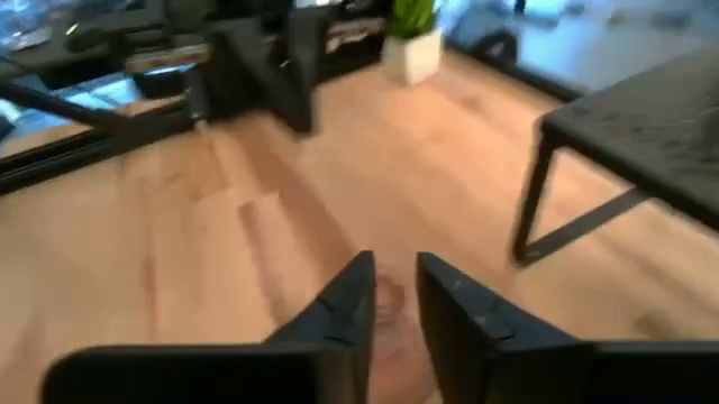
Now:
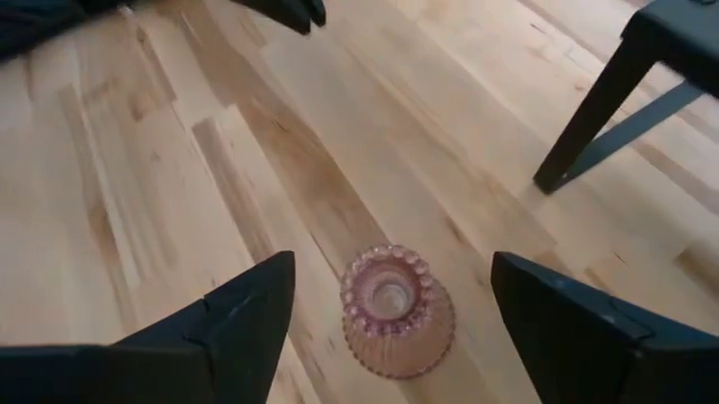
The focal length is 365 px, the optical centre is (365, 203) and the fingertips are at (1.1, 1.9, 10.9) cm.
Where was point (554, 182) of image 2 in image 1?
[522, 256]
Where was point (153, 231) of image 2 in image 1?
[189, 282]
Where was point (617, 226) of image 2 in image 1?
[582, 295]
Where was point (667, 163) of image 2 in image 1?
[623, 250]
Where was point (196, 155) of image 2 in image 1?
[236, 227]
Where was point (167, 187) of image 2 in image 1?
[208, 249]
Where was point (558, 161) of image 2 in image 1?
[521, 233]
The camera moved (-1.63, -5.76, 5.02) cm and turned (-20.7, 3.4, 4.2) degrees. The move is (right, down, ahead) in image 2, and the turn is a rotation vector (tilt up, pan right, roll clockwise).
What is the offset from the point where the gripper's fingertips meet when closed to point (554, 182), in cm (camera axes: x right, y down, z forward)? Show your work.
Match in image 1: (522, 256)
Lens distortion: small
With the camera's turn undone = (522, 256) rotated by (20.7, -3.4, -4.2) degrees = (498, 112)
Disparity in y = 112 − 182 = -70 px
Pixels from centre = 112 − 203 = -91 px
Depth = (focal length × move down − pixels from centre × move ahead) / disparity = (365 × (-5.76) − (-91) × 5.02) / (-70) = (-2102.4 − (-456.82)) / (-70) = -1645.58 / (-70) = 23.5 cm
Right of the camera = (x − centre x) × depth / focal length = (554 − 365) × 23.5 / 365 = 12.2 cm
Down from the camera = (y − centre y) × depth / focal length = (182 − 203) × 23.5 / 365 = -1.4 cm
Offset = (right, down, depth) − fingertips = (12.2, -1.4, 23.5) − (1.1, 1.9, 10.9) = (11.1, -3.3, 12.6) cm
Between the fingers? no
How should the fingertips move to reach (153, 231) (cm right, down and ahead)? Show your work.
Match in image 1: (189, 282)
Lens distortion: small
With the camera's turn undone = (189, 282) rotated by (20.7, -3.4, -4.2) degrees = (166, 163)
Disparity in y = 163 − 231 = -68 px
Pixels from centre = 163 − 203 = -40 px
Depth = (focal length × move down − pixels from centre × move ahead) / disparity = (365 × (-5.76) − (-40) × 5.02) / (-68) = (-2102.4 − (-200.8)) / (-68) = -1901.6 / (-68) = 28.0 cm
Right of the camera ≈ -16.5 cm
Down from the camera ≈ 2.2 cm
Offset = (right, down, depth) − fingertips = (-16.5, 2.2, 28.0) − (1.1, 1.9, 10.9) = (-17.6, 0.3, 17.1) cm
Between the fingers? no
